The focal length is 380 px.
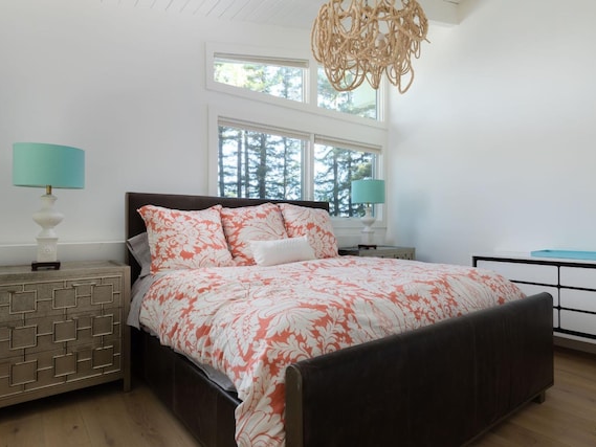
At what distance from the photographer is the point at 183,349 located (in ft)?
5.13

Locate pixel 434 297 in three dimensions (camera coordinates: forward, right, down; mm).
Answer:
(1615, 584, 319)

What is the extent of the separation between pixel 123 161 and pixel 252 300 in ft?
5.98

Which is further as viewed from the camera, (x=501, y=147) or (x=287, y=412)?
(x=501, y=147)

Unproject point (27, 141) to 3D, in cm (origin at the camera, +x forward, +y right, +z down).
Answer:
(237, -169, -51)

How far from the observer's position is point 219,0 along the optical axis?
9.31 ft

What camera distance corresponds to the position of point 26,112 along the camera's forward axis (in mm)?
2367

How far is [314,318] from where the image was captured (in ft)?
4.01

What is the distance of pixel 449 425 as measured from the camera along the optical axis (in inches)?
54.8

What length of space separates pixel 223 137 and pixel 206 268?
56.2 inches

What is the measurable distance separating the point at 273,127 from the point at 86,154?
62.2 inches

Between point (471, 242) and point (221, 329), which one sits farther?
point (471, 242)

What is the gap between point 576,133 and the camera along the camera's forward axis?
9.37ft

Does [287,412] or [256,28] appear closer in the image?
[287,412]

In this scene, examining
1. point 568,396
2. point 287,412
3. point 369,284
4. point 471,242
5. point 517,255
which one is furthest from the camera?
point 471,242

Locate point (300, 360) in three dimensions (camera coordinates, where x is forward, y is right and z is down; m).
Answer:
(1.12, 0.01, 0.41)

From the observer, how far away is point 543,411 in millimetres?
1867

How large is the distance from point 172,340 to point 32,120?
1.76 metres

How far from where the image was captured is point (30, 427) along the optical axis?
69.4 inches

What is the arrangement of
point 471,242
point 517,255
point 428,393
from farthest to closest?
point 471,242
point 517,255
point 428,393

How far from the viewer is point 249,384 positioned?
1.08 metres

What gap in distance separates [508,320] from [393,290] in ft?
1.93

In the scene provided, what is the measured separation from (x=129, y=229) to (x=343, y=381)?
2.00 meters
